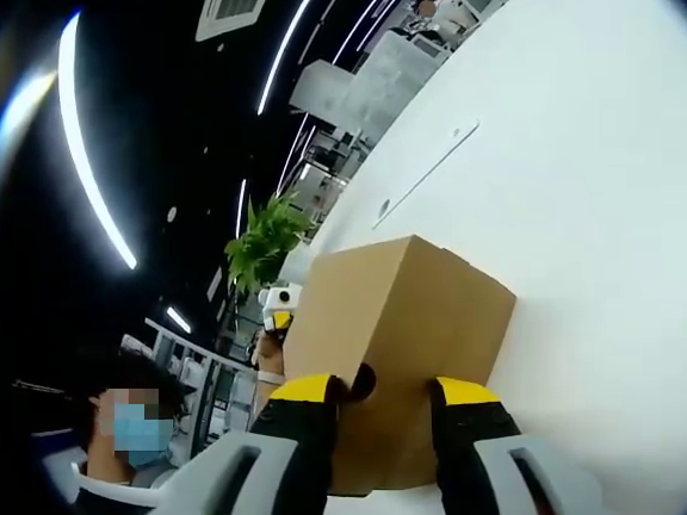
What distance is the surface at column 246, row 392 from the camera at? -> 2.11 metres
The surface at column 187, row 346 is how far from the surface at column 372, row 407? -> 2.38 metres
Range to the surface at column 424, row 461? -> 0.10 metres
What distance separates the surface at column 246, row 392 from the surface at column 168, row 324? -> 2.24 metres
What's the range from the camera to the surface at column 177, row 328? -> 3.51 metres
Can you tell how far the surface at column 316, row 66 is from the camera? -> 4.12 metres
